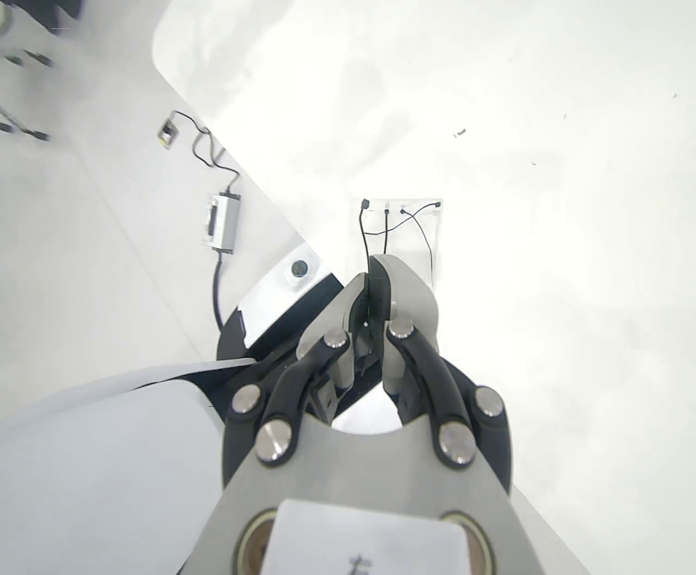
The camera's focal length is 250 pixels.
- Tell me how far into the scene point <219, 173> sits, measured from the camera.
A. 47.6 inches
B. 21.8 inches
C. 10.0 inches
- A. 47.6 inches
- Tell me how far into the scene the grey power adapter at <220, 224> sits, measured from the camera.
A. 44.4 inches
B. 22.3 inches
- A. 44.4 inches
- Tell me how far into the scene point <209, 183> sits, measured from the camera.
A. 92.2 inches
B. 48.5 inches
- B. 48.5 inches
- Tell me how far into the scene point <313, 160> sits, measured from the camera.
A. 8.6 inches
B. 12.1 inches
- B. 12.1 inches
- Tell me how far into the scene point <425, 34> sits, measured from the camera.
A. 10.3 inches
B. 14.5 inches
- A. 10.3 inches
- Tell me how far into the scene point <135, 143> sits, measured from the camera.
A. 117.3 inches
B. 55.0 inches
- B. 55.0 inches
